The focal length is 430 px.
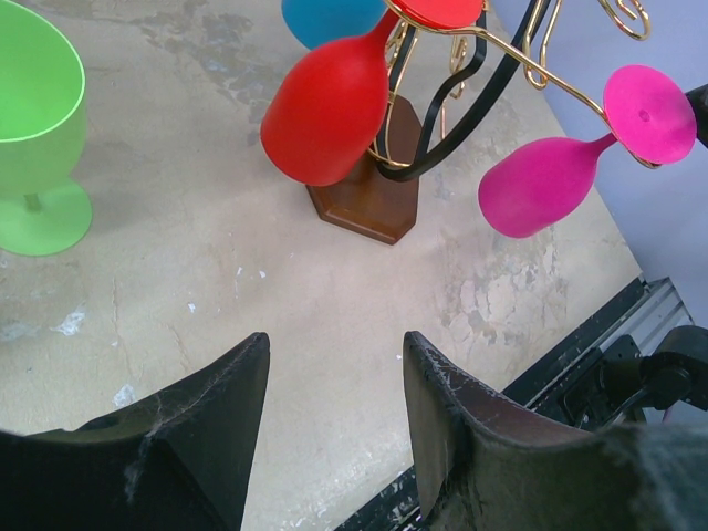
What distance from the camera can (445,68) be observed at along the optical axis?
0.65 meters

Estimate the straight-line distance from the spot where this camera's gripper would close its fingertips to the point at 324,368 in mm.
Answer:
272

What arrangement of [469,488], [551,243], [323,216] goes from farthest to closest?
[551,243] > [323,216] > [469,488]

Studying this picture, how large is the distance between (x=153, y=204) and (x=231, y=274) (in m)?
0.09

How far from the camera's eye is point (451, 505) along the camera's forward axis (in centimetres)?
7.2

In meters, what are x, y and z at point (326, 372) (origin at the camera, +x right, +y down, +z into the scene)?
(-0.031, 0.098, 0.409)

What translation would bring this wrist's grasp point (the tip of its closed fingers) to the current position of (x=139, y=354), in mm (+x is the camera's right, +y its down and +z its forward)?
(-166, 43, 191)

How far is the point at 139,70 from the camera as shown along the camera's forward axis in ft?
1.36

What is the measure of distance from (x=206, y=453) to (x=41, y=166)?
22.2 cm

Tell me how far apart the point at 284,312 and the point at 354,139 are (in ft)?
0.59

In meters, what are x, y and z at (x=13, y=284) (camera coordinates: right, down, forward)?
(-0.256, 0.012, 0.314)

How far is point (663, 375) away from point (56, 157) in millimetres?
593

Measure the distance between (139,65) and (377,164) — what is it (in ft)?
0.85

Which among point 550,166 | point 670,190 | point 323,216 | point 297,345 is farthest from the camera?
point 670,190

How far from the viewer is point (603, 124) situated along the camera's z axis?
0.73 metres

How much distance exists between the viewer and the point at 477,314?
52.2 centimetres

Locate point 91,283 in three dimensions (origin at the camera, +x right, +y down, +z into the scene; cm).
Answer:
(-21.3, 1.2, 33.9)

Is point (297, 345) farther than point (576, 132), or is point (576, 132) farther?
point (576, 132)

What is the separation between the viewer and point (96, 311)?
0.33 metres

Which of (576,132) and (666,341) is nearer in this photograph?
(666,341)

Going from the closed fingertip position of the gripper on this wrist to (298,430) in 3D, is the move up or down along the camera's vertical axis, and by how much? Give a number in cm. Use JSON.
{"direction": "down", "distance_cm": 11.8}

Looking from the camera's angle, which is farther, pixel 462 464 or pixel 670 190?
pixel 670 190

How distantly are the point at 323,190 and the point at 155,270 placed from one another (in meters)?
0.18

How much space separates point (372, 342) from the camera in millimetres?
442

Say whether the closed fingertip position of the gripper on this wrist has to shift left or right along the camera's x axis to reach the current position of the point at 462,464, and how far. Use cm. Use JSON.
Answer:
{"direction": "right", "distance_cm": 2.4}

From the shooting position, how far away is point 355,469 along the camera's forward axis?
39.4cm

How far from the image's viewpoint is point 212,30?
470 millimetres
